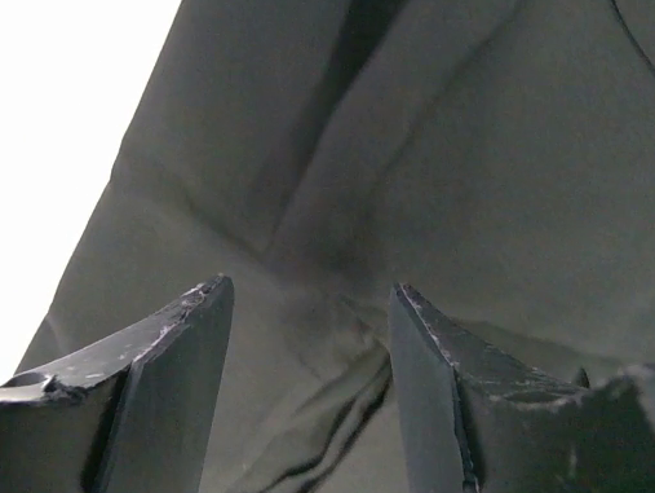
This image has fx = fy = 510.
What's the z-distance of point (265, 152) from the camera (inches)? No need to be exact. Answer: 7 in
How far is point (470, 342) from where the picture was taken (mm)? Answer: 97 mm
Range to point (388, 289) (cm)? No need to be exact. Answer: 19 cm
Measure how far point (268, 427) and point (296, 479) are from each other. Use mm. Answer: 40 mm
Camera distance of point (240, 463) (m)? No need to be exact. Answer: 0.25 m
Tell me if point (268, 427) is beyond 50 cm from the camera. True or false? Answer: false
